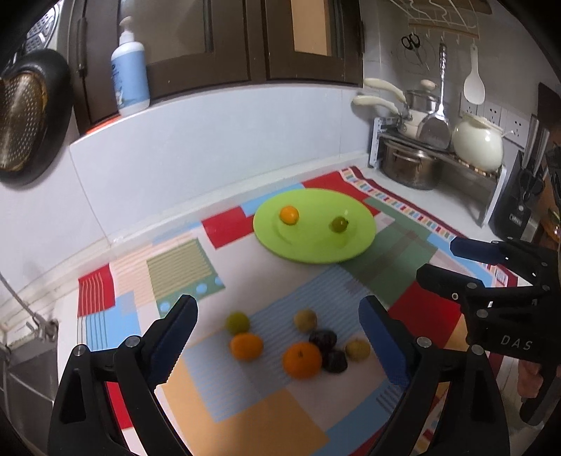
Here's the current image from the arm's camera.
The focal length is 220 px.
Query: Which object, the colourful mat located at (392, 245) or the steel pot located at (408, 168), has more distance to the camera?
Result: steel pot
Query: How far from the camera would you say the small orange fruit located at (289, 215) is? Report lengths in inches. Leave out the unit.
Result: 14.2
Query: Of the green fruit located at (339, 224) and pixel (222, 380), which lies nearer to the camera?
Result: pixel (222, 380)
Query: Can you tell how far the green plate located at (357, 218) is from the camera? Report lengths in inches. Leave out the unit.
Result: 14.8
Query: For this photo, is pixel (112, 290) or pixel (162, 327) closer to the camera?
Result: pixel (162, 327)
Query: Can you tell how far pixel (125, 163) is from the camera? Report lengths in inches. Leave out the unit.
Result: 10.5
